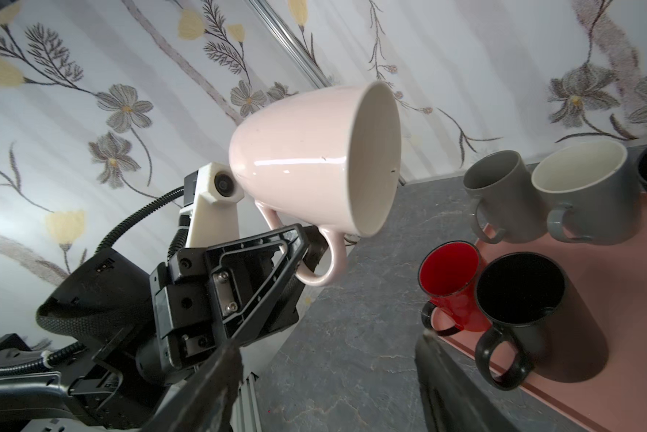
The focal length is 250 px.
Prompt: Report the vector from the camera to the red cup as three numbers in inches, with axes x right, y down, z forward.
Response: (7.5, 3.2, 14.8)

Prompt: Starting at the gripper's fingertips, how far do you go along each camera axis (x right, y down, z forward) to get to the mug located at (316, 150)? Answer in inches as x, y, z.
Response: (-0.2, -3.1, 1.1)

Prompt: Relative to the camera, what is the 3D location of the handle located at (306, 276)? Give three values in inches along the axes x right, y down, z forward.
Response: (-0.5, 1.5, 6.2)

